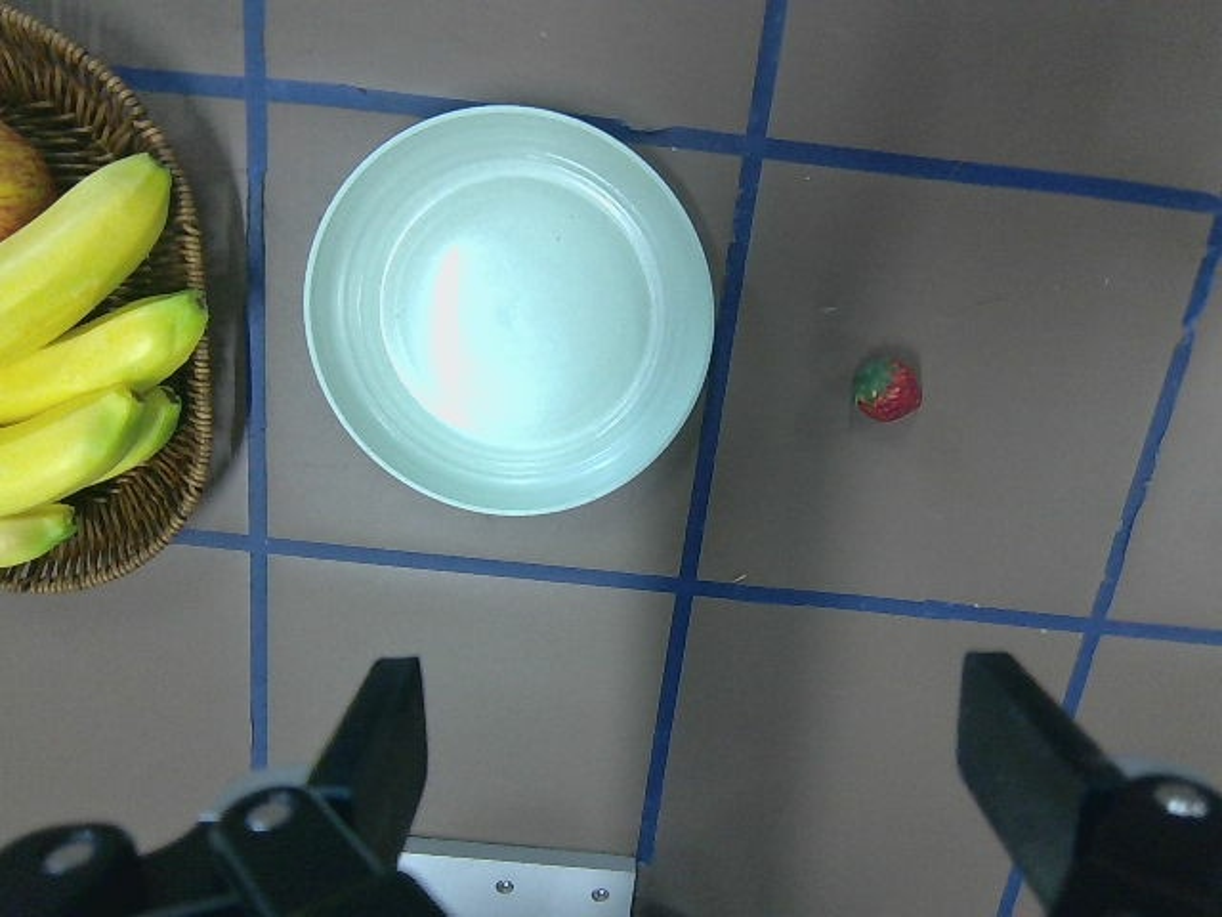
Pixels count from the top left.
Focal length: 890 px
- How broad is the plate? Round it. Don't use digits.
- eight inches
- For the log: distance between the plate located at (510, 291) and the red strawberry located at (884, 383)? Round it. Don't use digits.
- eight inches
